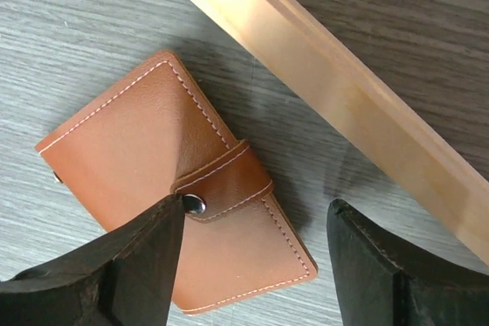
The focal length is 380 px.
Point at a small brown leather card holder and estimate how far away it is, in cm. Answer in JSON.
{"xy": [147, 145], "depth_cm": 14.3}
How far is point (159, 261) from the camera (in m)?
0.110
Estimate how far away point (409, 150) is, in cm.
11.5
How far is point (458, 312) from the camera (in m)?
0.051
